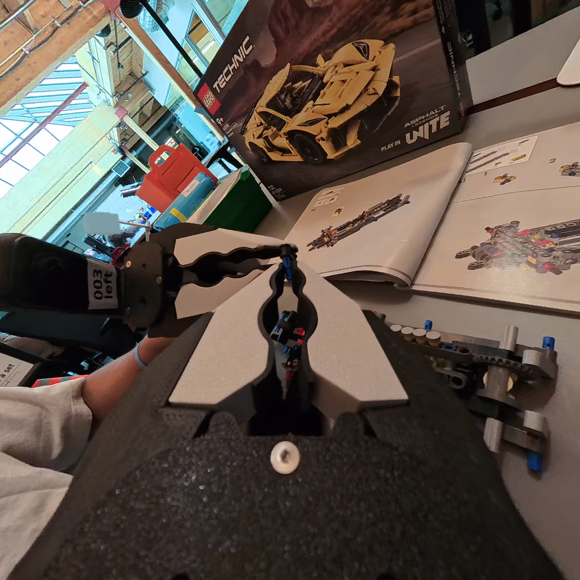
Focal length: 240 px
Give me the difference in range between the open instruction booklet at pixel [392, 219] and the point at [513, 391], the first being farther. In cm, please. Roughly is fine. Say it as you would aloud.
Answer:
Thirteen centimetres
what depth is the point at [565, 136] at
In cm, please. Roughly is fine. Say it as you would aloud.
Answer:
Twenty-one centimetres
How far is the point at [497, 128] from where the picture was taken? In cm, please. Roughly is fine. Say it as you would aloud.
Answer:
Twenty-eight centimetres
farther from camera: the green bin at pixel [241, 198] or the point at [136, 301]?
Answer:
The green bin at pixel [241, 198]
